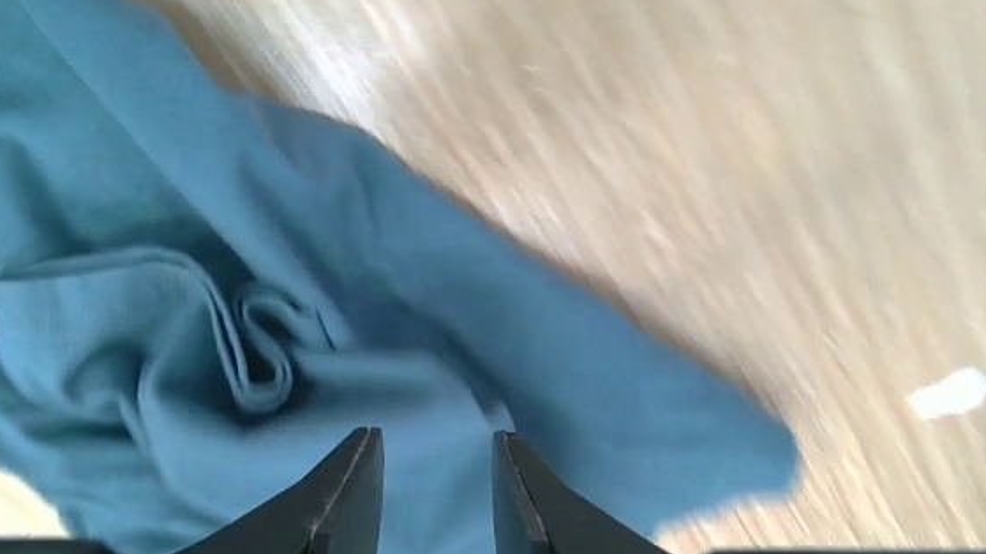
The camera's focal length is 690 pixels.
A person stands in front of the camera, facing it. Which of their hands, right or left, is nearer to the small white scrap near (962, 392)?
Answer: Left
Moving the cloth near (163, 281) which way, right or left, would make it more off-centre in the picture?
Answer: Left
